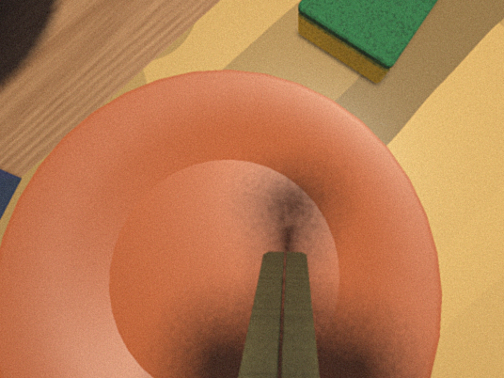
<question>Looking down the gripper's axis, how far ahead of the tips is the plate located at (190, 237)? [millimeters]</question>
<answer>That'd be 61 mm.</answer>
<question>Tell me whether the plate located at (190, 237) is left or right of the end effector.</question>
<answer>Hmm, left.</answer>
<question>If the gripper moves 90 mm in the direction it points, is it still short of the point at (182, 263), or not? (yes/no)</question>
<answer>no</answer>
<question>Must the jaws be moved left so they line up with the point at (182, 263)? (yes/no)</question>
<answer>yes</answer>
